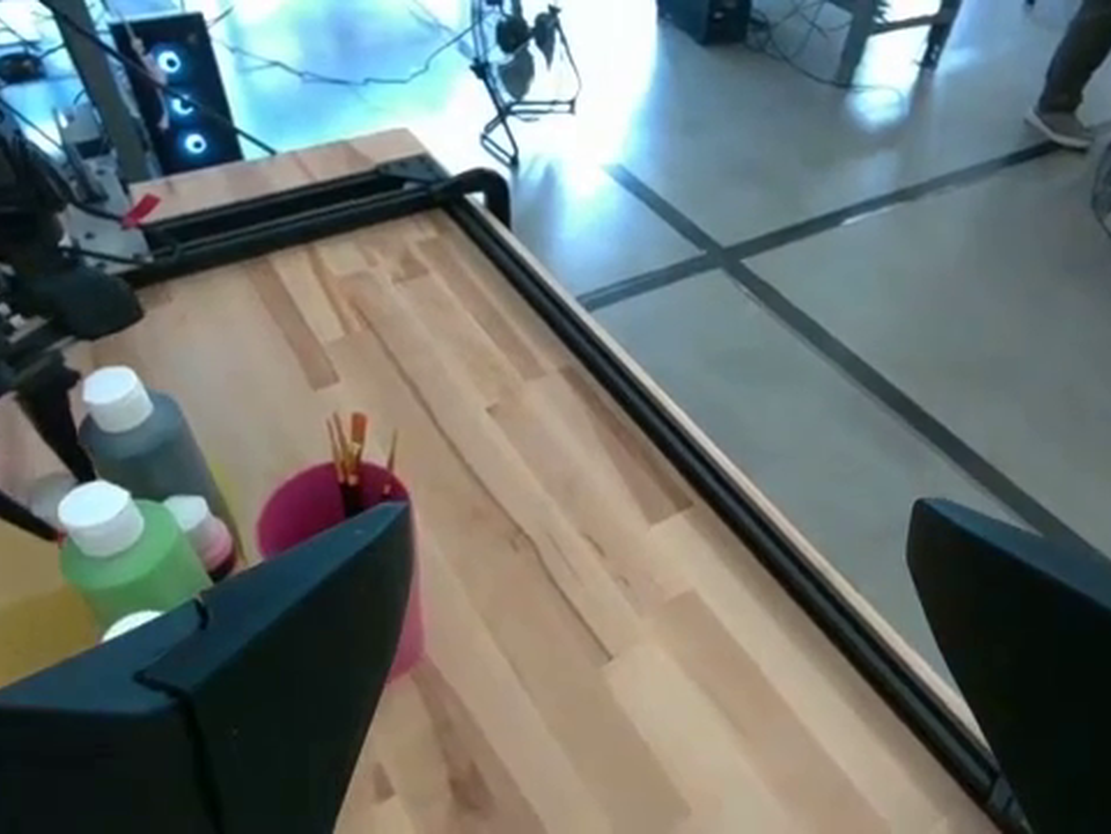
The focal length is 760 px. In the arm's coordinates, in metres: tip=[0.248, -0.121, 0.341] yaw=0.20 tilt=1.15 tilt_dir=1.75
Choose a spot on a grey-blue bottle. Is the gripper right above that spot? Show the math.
Grey-blue bottle: at (137, 439)
Spot straight below the gripper: below the image
Gap right in the image ≈ -0.245 m
Gap up in the image ≈ 0.199 m
Image right, in the arm's axes = (cos(yaw), sin(yaw)) = (cos(0.20), sin(0.20)) = (0.980, 0.199)
Image up, in the arm's axes = (-sin(yaw), cos(yaw)) = (-0.199, 0.980)
Move = gap right × image right + gap up × image up = -0.245 × (0.980, 0.199) + 0.199 × (-0.199, 0.980) = (-0.280, 0.146) m
Goal = tip + move = (0.248, -0.121) + (-0.280, 0.146) = (-0.032, 0.025) m
Length of the move = √((-0.280)² + 0.146²) = 0.316 m
Lined up (within 0.02 m)? 0.316 ≥ 0.02, so no
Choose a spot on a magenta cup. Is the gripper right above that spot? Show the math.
Magenta cup: at (302, 508)
Spot straight below the gripper: below the image
Gap right in the image ≈ -0.163 m
Gap up in the image ≈ 0.180 m
Image right, in the arm's axes = (cos(yaw), sin(yaw)) = (cos(0.20), sin(0.20)) = (0.980, 0.199)
Image up, in the arm's axes = (-sin(yaw), cos(yaw)) = (-0.199, 0.980)
Move = gap right × image right + gap up × image up = -0.163 × (0.980, 0.199) + 0.180 × (-0.199, 0.980) = (-0.196, 0.144) m
Goal = tip + move = (0.248, -0.121) + (-0.196, 0.144) = (0.052, 0.023) m
Length of the move = √((-0.196)² + 0.144²) = 0.243 m
Lined up (within 0.02 m)? 0.243 ≥ 0.02, so no
